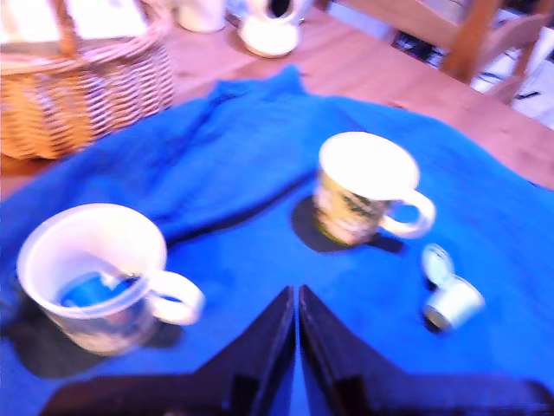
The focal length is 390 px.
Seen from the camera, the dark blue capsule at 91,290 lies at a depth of 27.2 cm.
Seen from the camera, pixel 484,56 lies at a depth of 65.4 cm.
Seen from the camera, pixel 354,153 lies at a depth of 35.1 cm.
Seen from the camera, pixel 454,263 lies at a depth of 38.2 cm.
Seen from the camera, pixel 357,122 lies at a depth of 44.8 cm.
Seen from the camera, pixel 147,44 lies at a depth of 35.9 cm.
